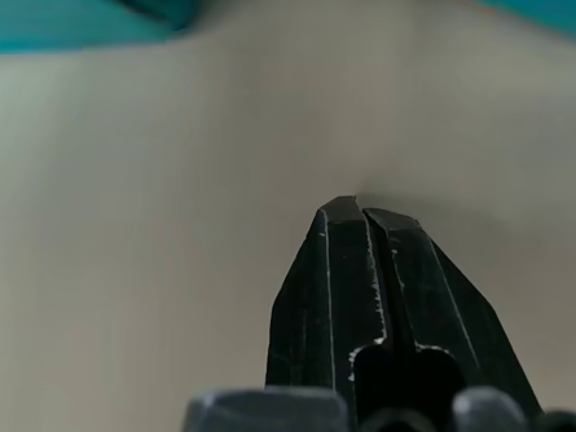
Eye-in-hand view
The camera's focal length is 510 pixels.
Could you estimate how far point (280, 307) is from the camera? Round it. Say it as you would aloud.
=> seven centimetres
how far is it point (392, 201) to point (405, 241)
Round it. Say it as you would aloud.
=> two centimetres
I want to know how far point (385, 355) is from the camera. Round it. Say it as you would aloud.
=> six centimetres
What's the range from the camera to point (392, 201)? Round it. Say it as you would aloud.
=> nine centimetres
